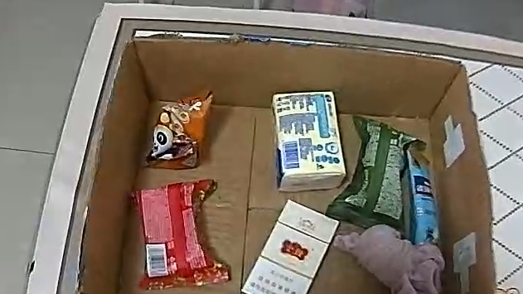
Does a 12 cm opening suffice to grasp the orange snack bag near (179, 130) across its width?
Yes.
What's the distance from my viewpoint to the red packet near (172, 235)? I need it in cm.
46.7 cm.
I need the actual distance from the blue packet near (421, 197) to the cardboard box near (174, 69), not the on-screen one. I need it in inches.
11.2 in.
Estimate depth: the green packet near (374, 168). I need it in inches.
19.1 in.
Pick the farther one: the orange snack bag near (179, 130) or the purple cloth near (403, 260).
The orange snack bag.
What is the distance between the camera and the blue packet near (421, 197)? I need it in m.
0.492 m.
